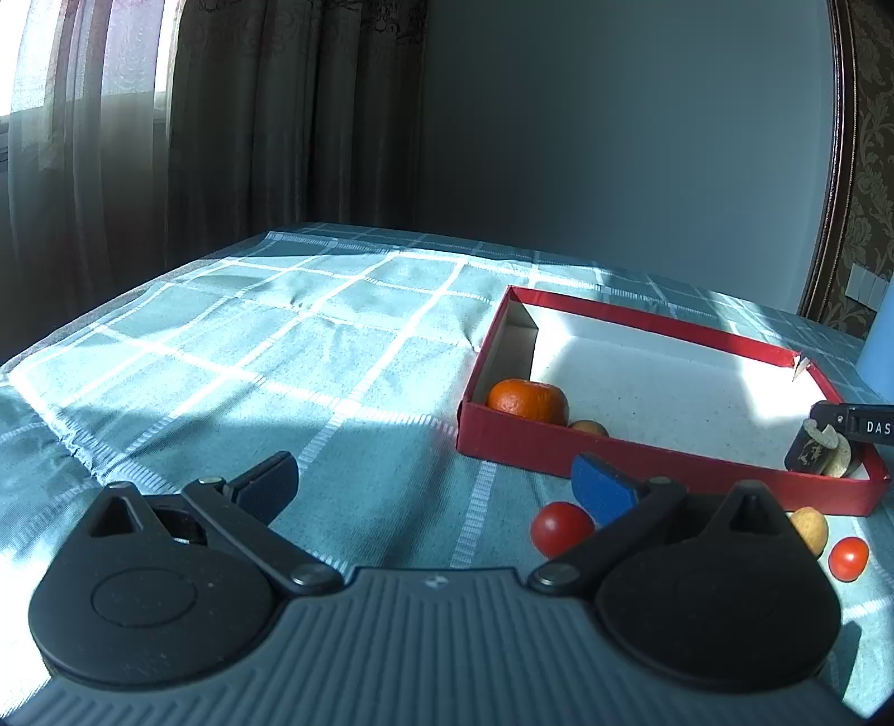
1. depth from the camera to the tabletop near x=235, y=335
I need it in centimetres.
30.5
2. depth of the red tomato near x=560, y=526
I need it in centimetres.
15.5
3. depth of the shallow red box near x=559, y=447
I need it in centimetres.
19.4
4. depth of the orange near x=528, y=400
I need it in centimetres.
20.5
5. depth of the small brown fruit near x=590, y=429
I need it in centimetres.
20.1
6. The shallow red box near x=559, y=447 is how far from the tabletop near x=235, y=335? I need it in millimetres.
253
